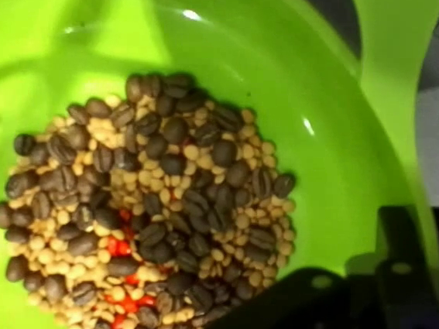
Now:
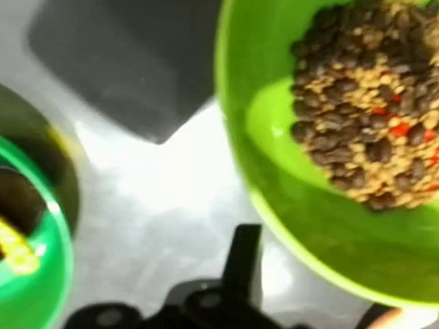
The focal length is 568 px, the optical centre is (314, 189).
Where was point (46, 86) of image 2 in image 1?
hidden
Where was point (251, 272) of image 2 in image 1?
on the gripper
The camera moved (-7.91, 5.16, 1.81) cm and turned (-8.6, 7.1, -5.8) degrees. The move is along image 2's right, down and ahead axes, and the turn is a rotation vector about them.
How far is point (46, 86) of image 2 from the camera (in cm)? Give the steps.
Same point in image 1: hidden, so can't triangulate
Depth ~ 26.5 cm
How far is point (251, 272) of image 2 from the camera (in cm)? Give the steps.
Same point in image 1: it moves with the camera, so can't triangulate
Depth ~ 12.7 cm
